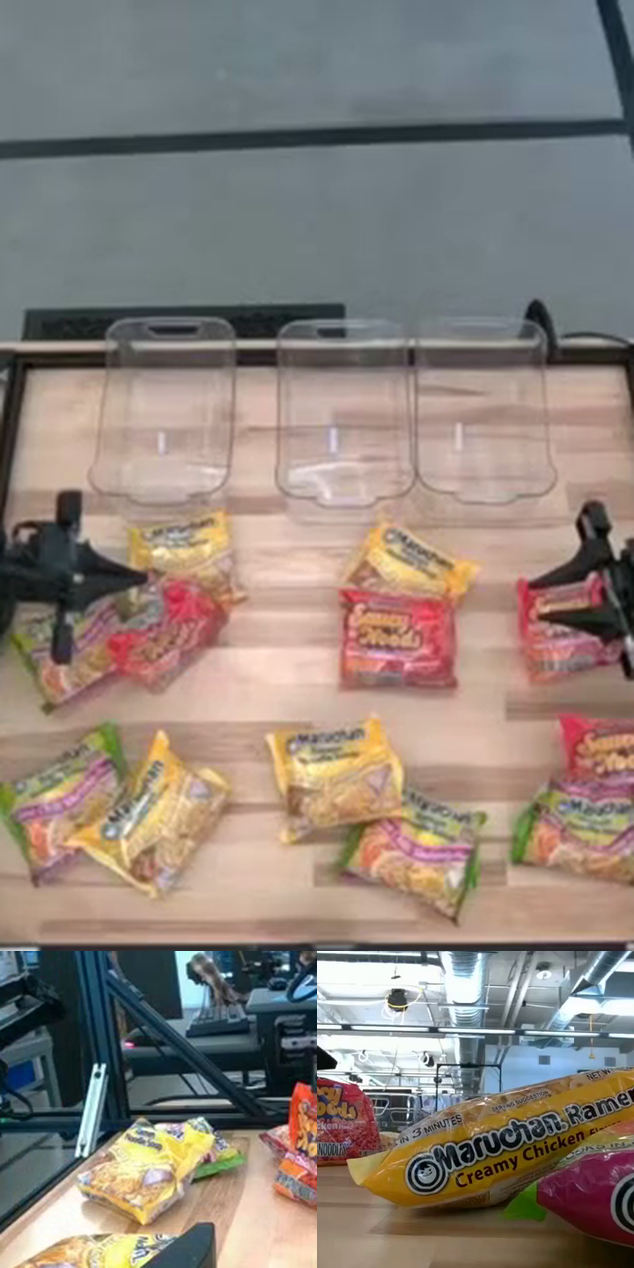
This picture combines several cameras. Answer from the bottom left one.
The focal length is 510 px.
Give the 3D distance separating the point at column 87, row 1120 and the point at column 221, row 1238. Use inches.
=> ~12.7 in
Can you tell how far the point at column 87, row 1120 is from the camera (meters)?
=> Close to 0.712 m.
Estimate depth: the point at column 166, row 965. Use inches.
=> Somewhere near 140.5 in.
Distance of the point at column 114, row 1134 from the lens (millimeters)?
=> Maybe 801 mm.
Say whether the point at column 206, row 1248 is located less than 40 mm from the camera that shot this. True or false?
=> false
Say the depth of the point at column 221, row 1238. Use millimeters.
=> Close to 445 mm.
